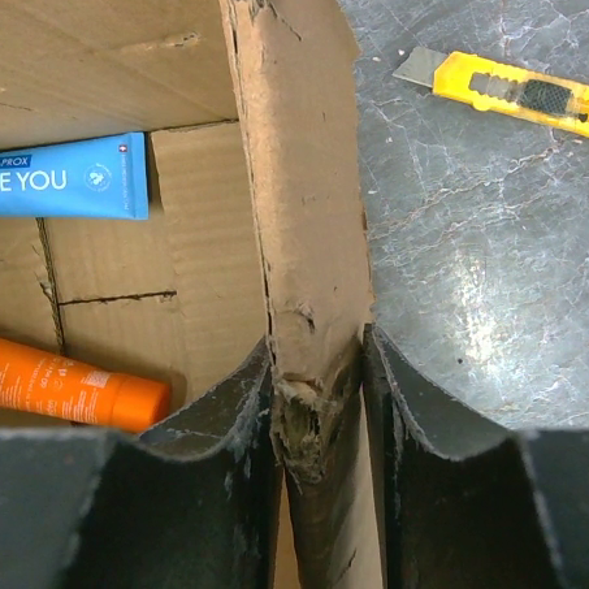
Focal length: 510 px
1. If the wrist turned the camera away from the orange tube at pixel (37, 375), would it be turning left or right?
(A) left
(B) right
B
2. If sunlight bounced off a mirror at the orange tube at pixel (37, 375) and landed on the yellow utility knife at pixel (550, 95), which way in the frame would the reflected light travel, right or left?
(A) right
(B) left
A
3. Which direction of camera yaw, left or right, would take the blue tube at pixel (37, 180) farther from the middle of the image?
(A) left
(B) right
B
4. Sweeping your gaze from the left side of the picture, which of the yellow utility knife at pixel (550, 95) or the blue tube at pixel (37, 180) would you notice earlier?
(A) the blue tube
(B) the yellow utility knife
A
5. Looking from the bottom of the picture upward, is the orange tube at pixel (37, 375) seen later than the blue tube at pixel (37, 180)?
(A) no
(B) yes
A
